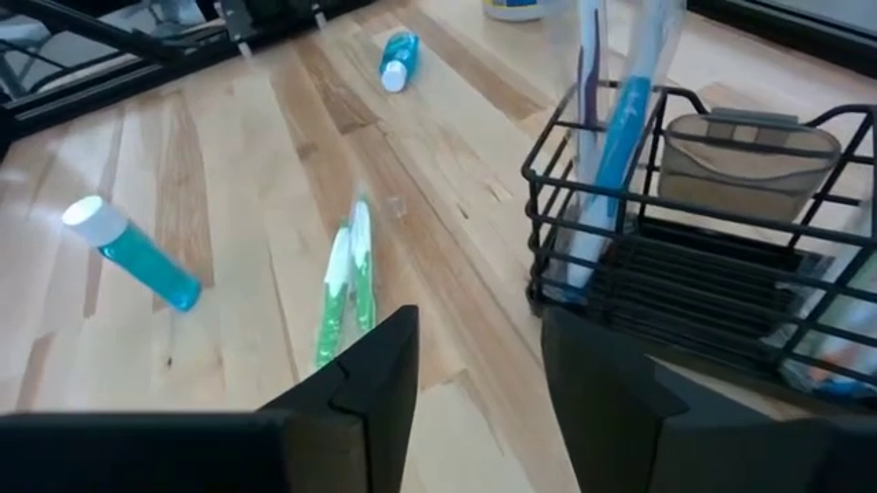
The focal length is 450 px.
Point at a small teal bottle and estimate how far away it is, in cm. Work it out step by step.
Position in the image: (92, 218)
Edge pixels: (74, 202), (195, 302)
Size in pixels = √((195 - 74)² + (302 - 202)²) = 157 px
True size ≈ 9.3 cm
Depth = focal length × true size / size in pixels = 450 × 9.3 / 157 = 26.7 cm
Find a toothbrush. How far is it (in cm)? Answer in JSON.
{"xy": [339, 258], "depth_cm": 29.8}
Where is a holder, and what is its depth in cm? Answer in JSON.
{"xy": [720, 280], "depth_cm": 23.5}
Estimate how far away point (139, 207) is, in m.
0.402
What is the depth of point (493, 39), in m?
0.478
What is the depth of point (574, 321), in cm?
9.3
